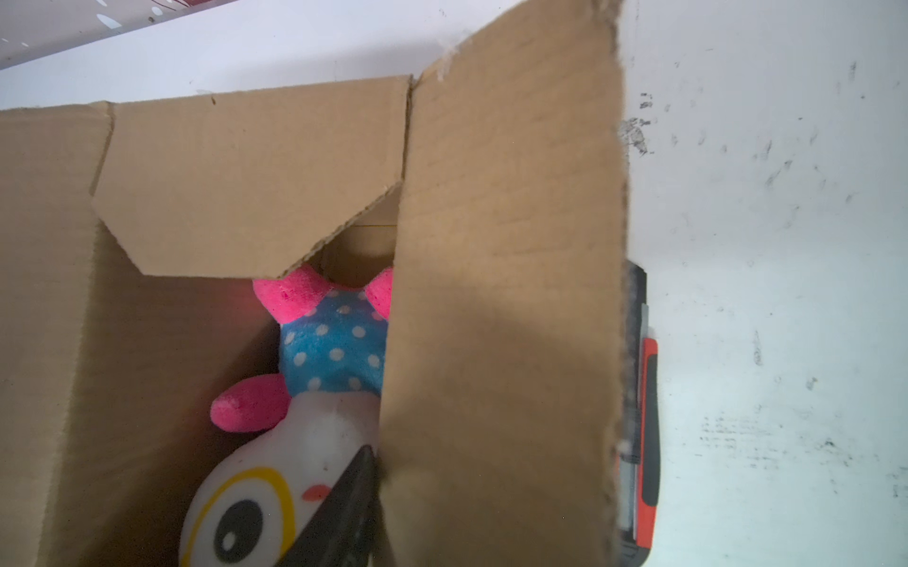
Q: For alignment with the plush toy at <257, 501>, would you move the gripper left or right?
A: left
Q: How much reach is still needed along the approach axis to get level with the plush toy at <257, 501>? Use centimetres.
A: 1.7
Q: What up/down adjustment of the end effector, in its own frame, centers it on the plush toy at <257, 501>? Use centimetres. Positive means down.
A: 4.7
